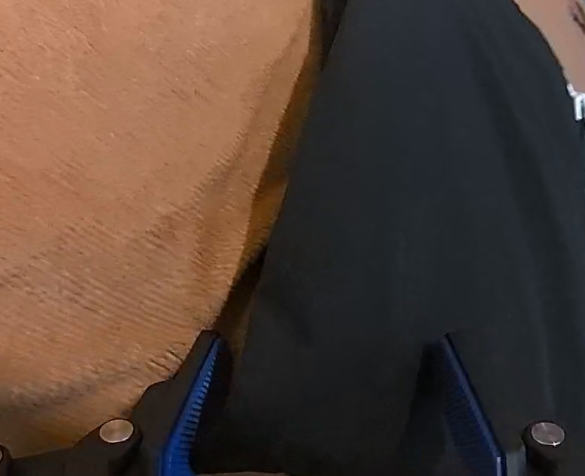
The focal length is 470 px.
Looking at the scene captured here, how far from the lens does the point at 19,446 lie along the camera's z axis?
79mm

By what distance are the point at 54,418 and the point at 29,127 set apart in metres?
0.065

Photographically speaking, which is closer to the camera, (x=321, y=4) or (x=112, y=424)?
(x=112, y=424)

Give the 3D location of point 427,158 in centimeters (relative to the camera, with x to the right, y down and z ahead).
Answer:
(4.8, -2.8, 15.9)

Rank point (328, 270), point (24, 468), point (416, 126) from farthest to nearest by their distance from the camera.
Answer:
point (416, 126) → point (328, 270) → point (24, 468)

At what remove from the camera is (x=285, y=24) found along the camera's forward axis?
156 mm

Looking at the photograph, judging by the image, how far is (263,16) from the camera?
0.150m

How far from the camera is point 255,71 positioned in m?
0.143

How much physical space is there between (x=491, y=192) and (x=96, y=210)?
0.151 m

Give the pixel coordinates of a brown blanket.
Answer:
[38,90]

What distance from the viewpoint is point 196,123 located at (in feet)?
0.409

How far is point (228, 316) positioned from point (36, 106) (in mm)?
72

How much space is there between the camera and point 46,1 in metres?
0.098

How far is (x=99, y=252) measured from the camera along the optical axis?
10.0 centimetres

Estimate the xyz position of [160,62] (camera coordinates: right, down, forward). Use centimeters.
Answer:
(-3.7, -4.8, 12.0)

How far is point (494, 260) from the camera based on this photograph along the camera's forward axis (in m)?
0.170

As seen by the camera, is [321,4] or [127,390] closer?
[127,390]
